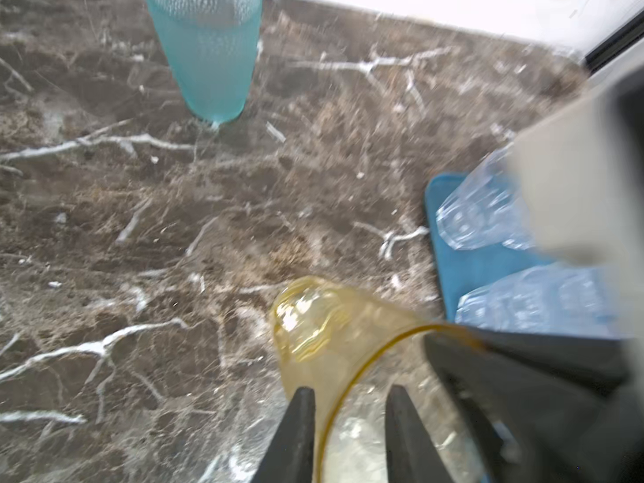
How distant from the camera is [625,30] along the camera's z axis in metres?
0.51

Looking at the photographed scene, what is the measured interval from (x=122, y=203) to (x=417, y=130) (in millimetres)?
337

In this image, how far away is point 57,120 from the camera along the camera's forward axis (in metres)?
0.28

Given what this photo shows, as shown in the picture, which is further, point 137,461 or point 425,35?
point 425,35

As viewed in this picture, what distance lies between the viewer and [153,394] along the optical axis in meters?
0.25

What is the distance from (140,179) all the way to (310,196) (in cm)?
15.6

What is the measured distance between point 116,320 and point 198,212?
10.3cm

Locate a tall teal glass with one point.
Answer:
[207, 45]

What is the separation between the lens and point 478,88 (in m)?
0.44

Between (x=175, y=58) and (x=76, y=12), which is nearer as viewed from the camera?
(x=175, y=58)

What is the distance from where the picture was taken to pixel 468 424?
125 millimetres

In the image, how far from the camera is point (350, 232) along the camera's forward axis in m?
0.32

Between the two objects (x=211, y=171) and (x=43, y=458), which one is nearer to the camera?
(x=43, y=458)

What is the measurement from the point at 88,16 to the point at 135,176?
16.6 centimetres

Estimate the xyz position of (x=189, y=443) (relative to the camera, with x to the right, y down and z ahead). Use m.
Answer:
(-0.101, 0.147, 0.246)

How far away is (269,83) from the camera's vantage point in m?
0.34

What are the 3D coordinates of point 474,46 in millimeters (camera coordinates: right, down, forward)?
(252, -301, 460)

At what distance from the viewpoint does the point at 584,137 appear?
0.140 feet
